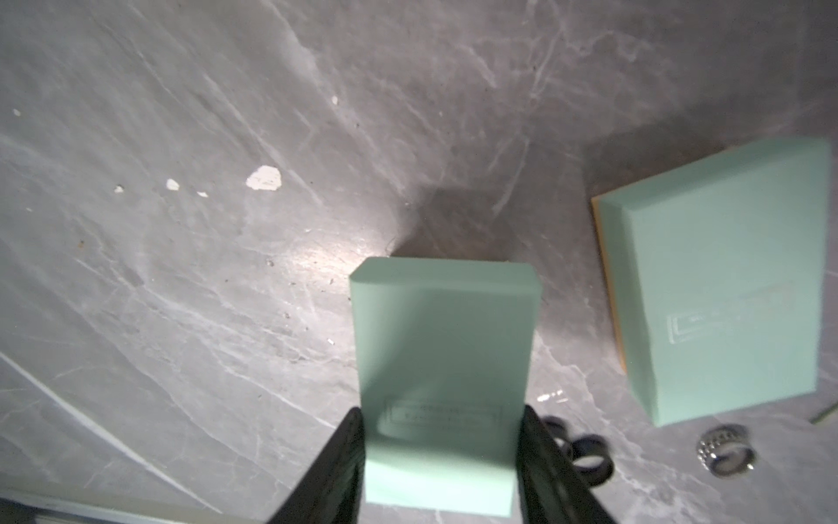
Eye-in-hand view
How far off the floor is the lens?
Approximately 0.110 meters.
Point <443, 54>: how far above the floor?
Approximately 0.000 meters.
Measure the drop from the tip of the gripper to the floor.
Approximately 0.038 meters.
